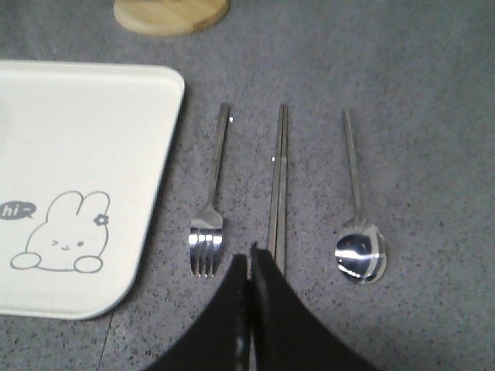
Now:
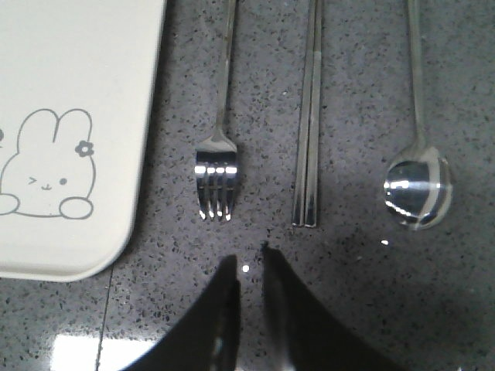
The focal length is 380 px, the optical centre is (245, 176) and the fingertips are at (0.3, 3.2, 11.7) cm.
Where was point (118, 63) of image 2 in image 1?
[135, 161]
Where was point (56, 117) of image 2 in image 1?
[81, 196]
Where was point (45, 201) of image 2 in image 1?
[63, 258]
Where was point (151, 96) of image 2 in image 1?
[159, 182]
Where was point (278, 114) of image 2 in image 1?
[254, 198]
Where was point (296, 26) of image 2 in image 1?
[268, 142]
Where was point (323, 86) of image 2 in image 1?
[288, 181]
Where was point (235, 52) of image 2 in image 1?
[224, 156]
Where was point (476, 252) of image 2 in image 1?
[410, 301]
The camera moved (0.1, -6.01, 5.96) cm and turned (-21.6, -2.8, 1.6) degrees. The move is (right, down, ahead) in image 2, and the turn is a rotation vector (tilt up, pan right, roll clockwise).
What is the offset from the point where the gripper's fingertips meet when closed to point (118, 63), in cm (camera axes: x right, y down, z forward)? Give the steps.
Same point in image 1: (135, 161)
Lens distortion: small
With the camera's turn undone = (135, 161) rotated by (21.6, 2.8, -1.6) degrees = (144, 12)
Parallax in y = 12 - 63 = -51 px
Pixels from centre = 12 - 176 = -164 px
Depth = (focal length * move down - pixels from centre * move ahead) / parallax = (380 * (-6.01) - (-164) * 5.96) / (-51) = (-2283.8 - (-977.44)) / (-51) = -1306.36 / (-51) = 25.6 cm
Right of the camera = (x - centre x) * depth / focal length = (118 - 245) * 25.6 / 380 = -8.6 cm
Down from the camera = (y - centre y) * depth / focal length = (63 - 176) * 25.6 / 380 = -7.6 cm
From the fingertips = (right, down, depth) - fingertips = (-8.6, -7.6, 25.6) - (0.3, 3.2, 11.7) = (-8.9, -10.8, 13.9) cm
Would closing now pinch that exact spot? no
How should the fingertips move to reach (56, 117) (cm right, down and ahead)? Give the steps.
Same point in image 1: (81, 196)
Lens distortion: small
With the camera's turn undone = (81, 196) rotated by (21.6, 2.8, -1.6) degrees = (94, 54)
Parallax in y = 54 - 117 = -63 px
Pixels from centre = 54 - 176 = -122 px
Depth = (focal length * move down - pixels from centre * move ahead) / parallax = (380 * (-6.01) - (-122) * 5.96) / (-63) = (-2283.8 - (-727.12)) / (-63) = -1556.68 / (-63) = 24.7 cm
Right of the camera = (x - centre x) * depth / focal length = (56 - 245) * 24.7 / 380 = -12.3 cm
Down from the camera = (y - centre y) * depth / focal length = (117 - 176) * 24.7 / 380 = -3.8 cm
From the fingertips = (right, down, depth) - fingertips = (-12.3, -3.8, 24.7) - (0.3, 3.2, 11.7) = (-12.6, -7.0, 13.0) cm
Would closing now pinch that exact spot? no
